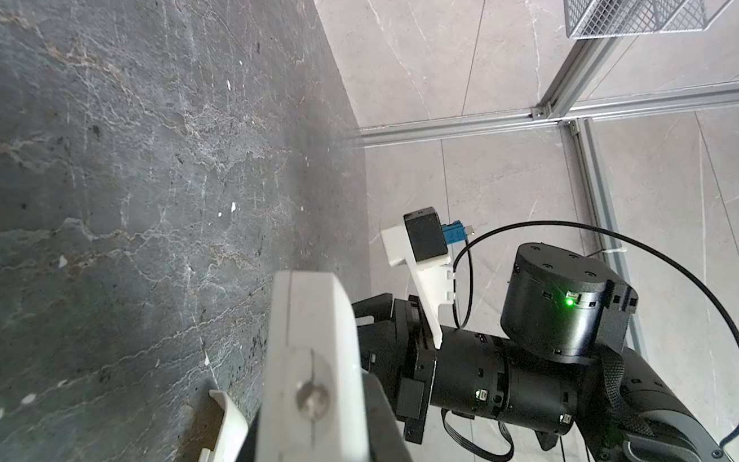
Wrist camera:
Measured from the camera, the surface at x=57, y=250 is 10 centimeters away.
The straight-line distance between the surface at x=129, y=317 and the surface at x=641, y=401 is 32 centimeters.
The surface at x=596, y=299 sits 28 centimeters from the camera.
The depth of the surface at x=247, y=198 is 23 centimeters.
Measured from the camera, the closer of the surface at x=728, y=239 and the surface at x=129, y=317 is the surface at x=129, y=317.
